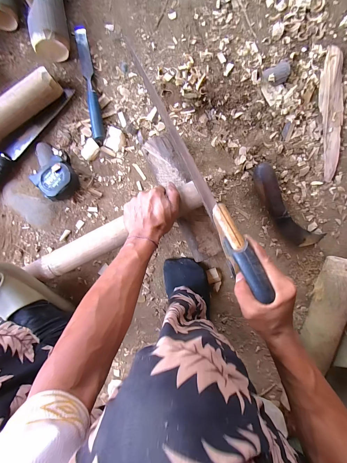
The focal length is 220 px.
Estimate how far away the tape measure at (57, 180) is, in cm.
49.5
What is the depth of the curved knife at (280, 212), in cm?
49.0
